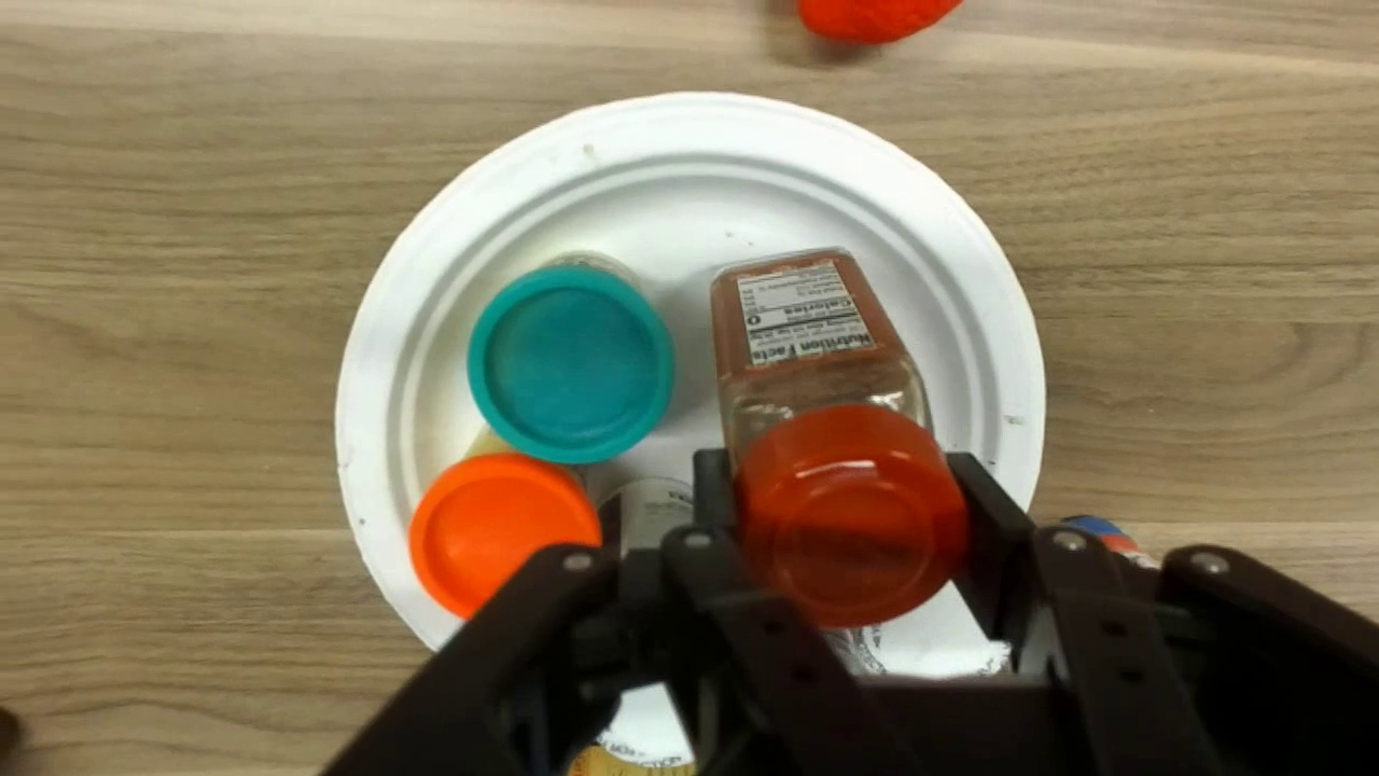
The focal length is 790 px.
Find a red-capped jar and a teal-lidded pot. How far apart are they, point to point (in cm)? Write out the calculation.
Red-capped jar: pixel (849, 497), depth ≈ 14.3 cm
Teal-lidded pot: pixel (572, 351), depth ≈ 19.5 cm
Difference across the image ≈ 6.5 cm
Depth difference = 19.5 − 14.3 = 5.2 cm
Straight-line distance = √(difference across the image² + depth difference²) = √(6.5² + 5.2²) = 8.3 cm
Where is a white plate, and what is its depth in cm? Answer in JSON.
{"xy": [686, 184], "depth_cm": 22.4}
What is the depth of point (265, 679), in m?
0.29
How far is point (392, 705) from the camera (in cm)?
9.0
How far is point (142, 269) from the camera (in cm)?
23.2
